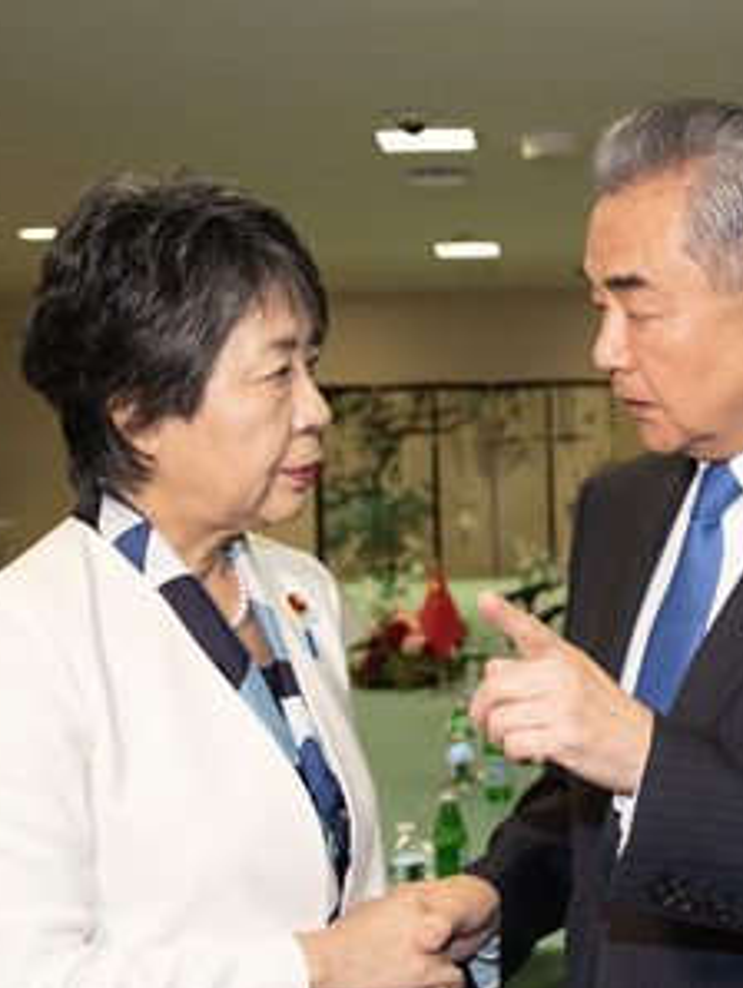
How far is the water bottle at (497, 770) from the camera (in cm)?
337.6
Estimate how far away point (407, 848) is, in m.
2.64
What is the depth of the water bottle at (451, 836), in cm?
300.7
